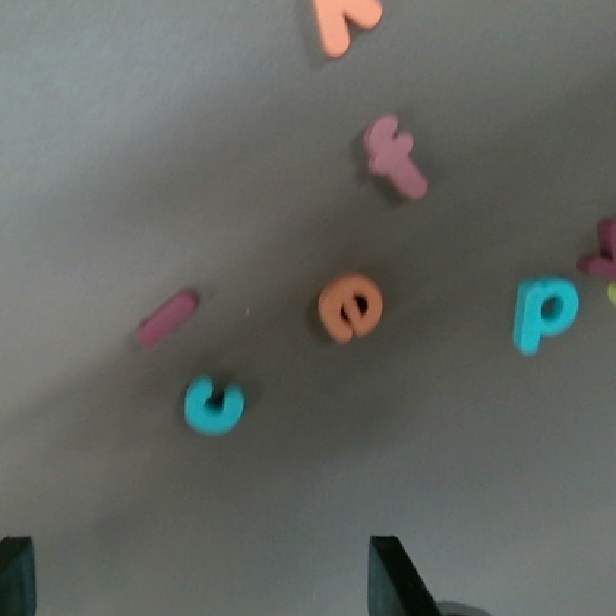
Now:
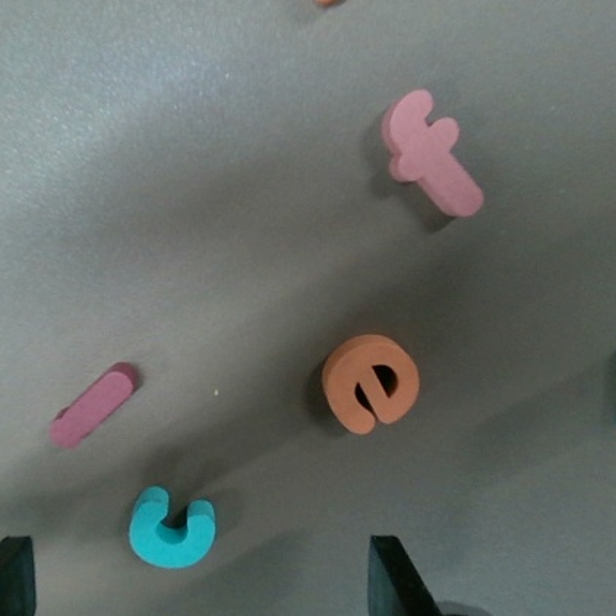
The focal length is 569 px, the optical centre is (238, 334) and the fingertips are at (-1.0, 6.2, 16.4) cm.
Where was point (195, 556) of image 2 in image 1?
[228, 426]
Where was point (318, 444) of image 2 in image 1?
[315, 347]
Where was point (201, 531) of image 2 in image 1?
[233, 407]
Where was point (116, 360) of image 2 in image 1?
[182, 287]
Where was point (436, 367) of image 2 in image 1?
[394, 297]
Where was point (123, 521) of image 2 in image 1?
[181, 399]
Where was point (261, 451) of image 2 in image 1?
[276, 351]
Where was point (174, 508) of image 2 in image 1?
[216, 390]
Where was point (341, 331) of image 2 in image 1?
[332, 271]
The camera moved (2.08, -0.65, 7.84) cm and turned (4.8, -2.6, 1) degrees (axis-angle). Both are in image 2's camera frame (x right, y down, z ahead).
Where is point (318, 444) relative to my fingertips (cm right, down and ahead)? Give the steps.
Match in image 1: (315, 347)
Lens distortion: small
Without the rotation = (315, 347) rotated by (-4.8, 2.6, -1) degrees = (343, 394)
Parallax in y = 394 - 444 = -50 px
Pixels from centre = 394 - 334 = 60 px
Depth = (focal length · move down - pixels from centre · move ahead) / parallax = (569 · (-0.65) - 60 · 7.84) / (-50) = (-369.85 - 470.4) / (-50) = -840.25 / (-50) = 16.8 cm
Right of the camera = (x - centre x) · depth / focal length = (318 - 238) · 16.8 / 569 = 2.4 cm
Down from the camera = (y - centre y) · depth / focal length = (444 - 334) · 16.8 / 569 = 3.2 cm
From the fingertips = (right, down, depth) - fingertips = (2.4, 3.2, 16.8) - (-1.0, 6.2, 16.4) = (3.4, -3.0, 0.4) cm
Is that point where the fingertips would close? no
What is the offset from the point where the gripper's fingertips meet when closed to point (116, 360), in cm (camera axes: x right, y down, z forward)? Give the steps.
Match in image 1: (182, 287)
Lens distortion: small
Without the rotation = (182, 287) rotated by (-4.8, 2.6, -1) degrees = (208, 336)
Parallax in x = 208 - 116 = 92 px
Pixels from centre = 208 - 238 = -30 px
Depth = (focal length · move right - pixels from centre · move ahead) / parallax = (569 · 2.08 - (-30) · 7.84) / 92 = (1183.52 - (-235.2)) / 92 = 1418.72 / 92 = 15.4 cm
Right of the camera = (x - centre x) · depth / focal length = (116 - 238) · 15.4 / 569 = -3.3 cm
Down from the camera = (y - centre y) · depth / focal length = (360 - 334) · 15.4 / 569 = 0.7 cm
From the fingertips = (right, down, depth) - fingertips = (-3.3, 0.7, 15.4) - (-1.0, 6.2, 16.4) = (-2.3, -5.5, -1.0) cm
Is that point where the fingertips would close? no
